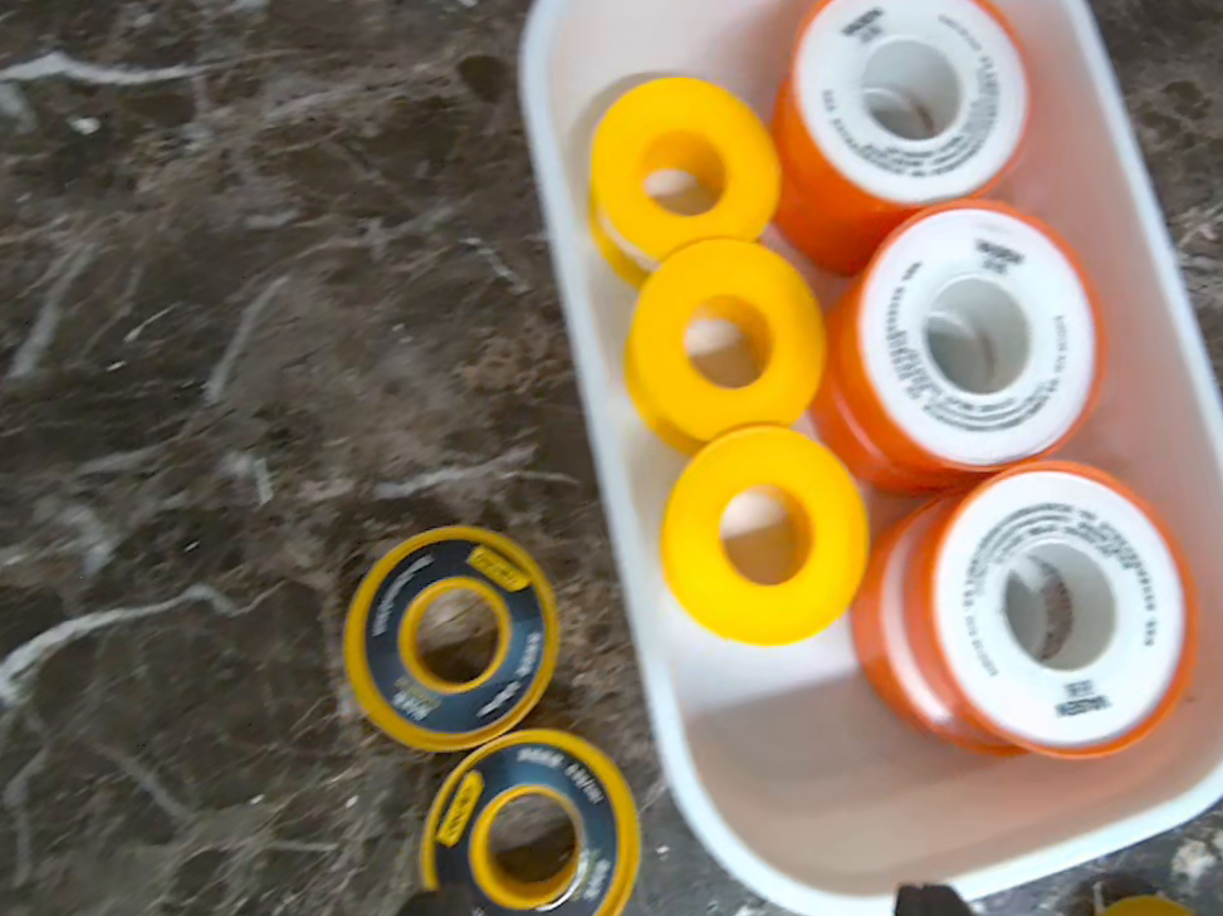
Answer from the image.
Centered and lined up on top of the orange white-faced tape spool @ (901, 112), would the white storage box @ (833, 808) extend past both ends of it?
yes
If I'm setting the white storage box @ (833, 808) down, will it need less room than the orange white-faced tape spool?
no
